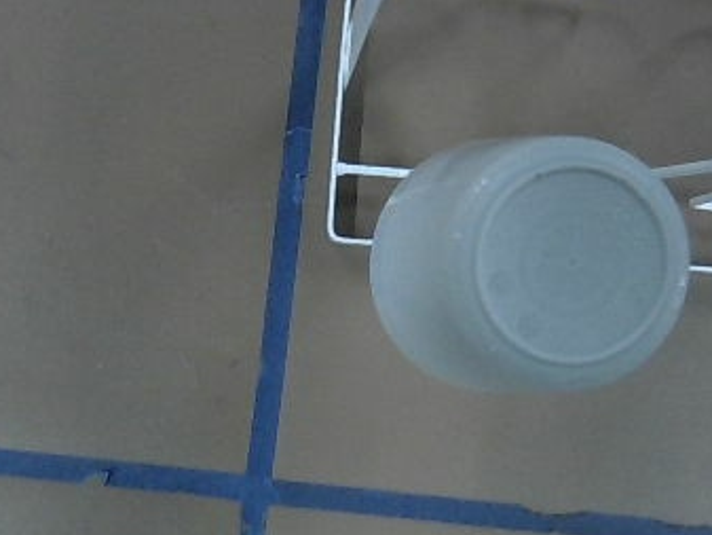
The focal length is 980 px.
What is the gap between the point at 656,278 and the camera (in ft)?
0.73

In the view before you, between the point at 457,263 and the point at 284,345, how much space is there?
163mm

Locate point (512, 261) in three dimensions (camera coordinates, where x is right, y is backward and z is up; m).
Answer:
(0.035, -0.219, 0.001)

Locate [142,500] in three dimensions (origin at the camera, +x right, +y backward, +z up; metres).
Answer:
(-0.081, -0.367, -0.088)

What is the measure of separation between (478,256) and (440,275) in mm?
12

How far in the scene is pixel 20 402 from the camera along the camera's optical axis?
1.196ft

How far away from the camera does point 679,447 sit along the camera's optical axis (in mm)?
383

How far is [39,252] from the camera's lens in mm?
366

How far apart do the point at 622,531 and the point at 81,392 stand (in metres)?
0.21

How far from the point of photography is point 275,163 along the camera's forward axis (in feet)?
1.22

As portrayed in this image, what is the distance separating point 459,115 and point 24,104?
6.40 inches

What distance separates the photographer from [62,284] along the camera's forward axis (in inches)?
14.43

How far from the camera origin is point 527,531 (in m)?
0.38

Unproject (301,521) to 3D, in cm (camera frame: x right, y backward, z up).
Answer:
(-2.1, -37.2, -9.7)

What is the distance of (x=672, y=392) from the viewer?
1.257 ft

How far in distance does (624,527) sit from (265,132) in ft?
0.68

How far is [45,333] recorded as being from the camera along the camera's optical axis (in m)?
0.37

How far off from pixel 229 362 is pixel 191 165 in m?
0.07
